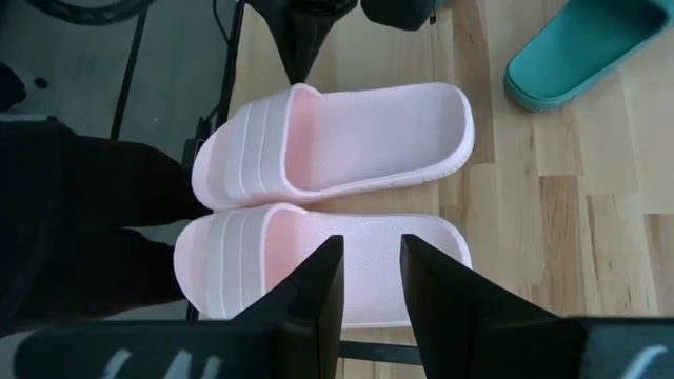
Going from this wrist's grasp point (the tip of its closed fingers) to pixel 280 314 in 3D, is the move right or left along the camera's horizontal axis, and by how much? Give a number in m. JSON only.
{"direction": "left", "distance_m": 0.021}

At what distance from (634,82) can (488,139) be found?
0.165 metres

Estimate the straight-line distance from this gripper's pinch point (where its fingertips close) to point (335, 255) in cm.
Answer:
2.2

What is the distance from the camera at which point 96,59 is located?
2.302 m

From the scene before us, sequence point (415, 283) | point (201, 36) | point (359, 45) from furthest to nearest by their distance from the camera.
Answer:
point (201, 36), point (359, 45), point (415, 283)

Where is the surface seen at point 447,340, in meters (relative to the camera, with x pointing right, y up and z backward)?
(0.022, -0.031, -0.070)

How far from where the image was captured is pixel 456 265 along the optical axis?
81 mm

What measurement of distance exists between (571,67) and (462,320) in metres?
0.433

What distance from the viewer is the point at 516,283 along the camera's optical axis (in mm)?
371

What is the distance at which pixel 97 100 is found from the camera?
218.0 cm

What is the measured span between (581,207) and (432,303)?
0.379 m

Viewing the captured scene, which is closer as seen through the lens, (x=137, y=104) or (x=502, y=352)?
(x=502, y=352)

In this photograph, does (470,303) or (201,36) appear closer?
(470,303)

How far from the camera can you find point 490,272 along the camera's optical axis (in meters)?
0.383

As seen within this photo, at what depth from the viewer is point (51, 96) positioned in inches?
93.39

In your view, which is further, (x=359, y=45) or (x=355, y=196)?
(x=359, y=45)

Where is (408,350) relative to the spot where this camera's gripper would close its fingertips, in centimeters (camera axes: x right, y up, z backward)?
(6.6, -16.4, -27.8)

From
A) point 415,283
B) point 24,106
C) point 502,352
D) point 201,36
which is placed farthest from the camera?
point 24,106

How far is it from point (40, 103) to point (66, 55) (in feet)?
1.290

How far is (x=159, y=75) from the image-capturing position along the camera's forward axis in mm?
2016

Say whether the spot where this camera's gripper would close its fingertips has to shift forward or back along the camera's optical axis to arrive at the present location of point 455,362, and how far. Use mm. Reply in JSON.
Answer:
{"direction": "back", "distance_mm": 43}

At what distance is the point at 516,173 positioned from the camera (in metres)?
0.400

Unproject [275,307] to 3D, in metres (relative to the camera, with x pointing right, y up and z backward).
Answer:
(-0.012, -0.021, -0.062)

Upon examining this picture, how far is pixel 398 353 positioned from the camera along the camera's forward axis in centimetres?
39.0

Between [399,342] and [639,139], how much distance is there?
345mm

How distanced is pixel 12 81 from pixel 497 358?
3.123m

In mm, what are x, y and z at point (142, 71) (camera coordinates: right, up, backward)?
(-1220, 732, -2089)
